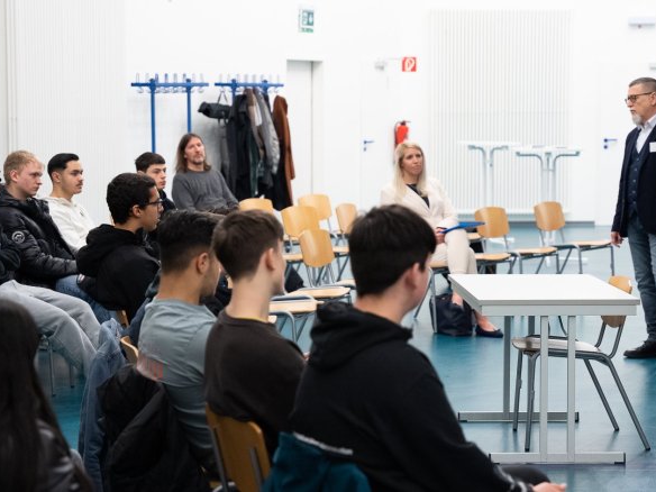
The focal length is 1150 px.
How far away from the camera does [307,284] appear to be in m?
10.0

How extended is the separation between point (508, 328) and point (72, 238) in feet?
9.59

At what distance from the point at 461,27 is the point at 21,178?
8.93m

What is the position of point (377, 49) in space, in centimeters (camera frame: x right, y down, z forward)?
(60, -233, 1367)

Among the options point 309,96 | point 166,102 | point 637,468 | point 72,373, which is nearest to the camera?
point 637,468

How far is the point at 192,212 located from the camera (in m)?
3.59

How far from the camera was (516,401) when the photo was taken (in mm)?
5137

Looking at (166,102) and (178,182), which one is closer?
(178,182)

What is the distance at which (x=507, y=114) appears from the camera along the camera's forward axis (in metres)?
14.6

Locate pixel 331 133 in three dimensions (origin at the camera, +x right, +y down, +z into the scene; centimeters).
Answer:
(5, -129, 1317)

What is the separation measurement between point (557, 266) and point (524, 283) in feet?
14.8

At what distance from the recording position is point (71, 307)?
19.8 ft

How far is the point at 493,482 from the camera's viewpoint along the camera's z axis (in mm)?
2353

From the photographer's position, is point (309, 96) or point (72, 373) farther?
point (309, 96)

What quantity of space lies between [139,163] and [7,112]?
255 cm

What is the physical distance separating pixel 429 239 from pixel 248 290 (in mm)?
675

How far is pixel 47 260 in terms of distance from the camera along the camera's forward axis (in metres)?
6.30

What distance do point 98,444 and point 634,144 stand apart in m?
4.31

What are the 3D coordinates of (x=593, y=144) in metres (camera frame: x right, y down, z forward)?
(3.43, -1.31, 14.67)

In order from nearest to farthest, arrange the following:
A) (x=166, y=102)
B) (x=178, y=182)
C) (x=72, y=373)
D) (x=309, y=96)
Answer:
(x=72, y=373)
(x=178, y=182)
(x=166, y=102)
(x=309, y=96)

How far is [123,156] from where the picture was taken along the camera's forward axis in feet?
33.3

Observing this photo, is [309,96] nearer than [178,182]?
No

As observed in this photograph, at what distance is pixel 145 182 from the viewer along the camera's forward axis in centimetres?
490
